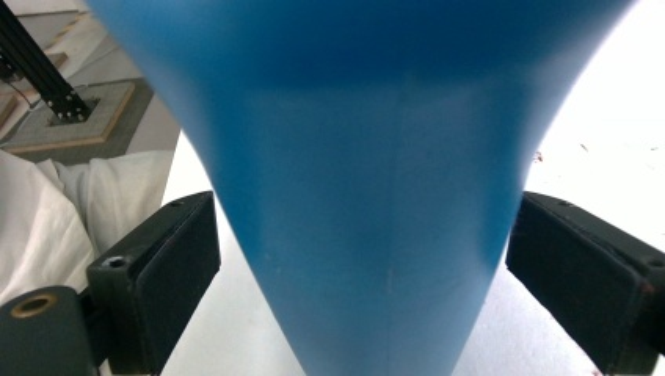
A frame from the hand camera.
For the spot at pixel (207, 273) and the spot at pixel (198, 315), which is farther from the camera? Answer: spot at pixel (198, 315)
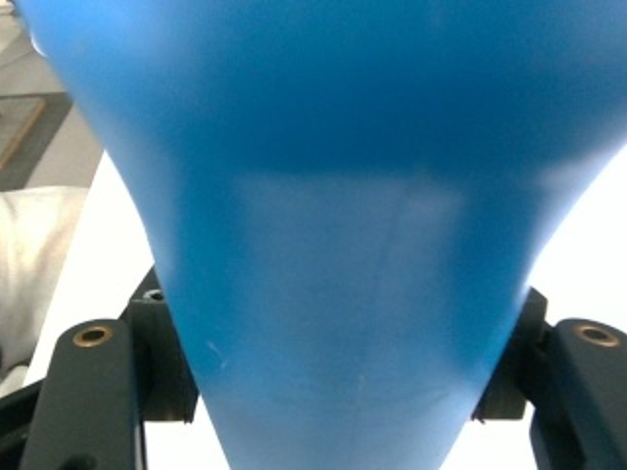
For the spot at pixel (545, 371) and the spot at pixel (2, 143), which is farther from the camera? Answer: spot at pixel (2, 143)
